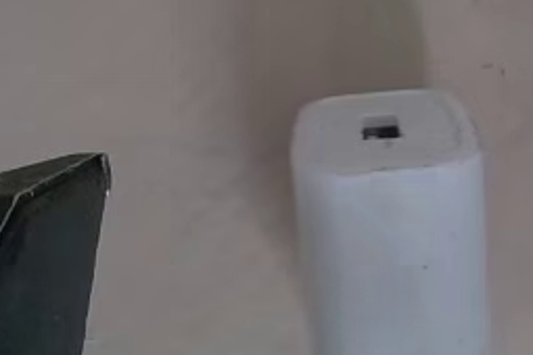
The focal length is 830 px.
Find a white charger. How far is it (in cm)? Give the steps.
Position in the image: (396, 299)
Edges: (309, 323), (486, 307)
Apparent span = √((486 - 309)² + (323 - 307)²) = 178 px
Physical span ≈ 2.3 cm
Depth = focal length × physical span / apparent span = 830 × 2.3 / 178 = 10.7 cm
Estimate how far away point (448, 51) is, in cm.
13.0
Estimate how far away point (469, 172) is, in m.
0.105
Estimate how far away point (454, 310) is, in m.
0.105
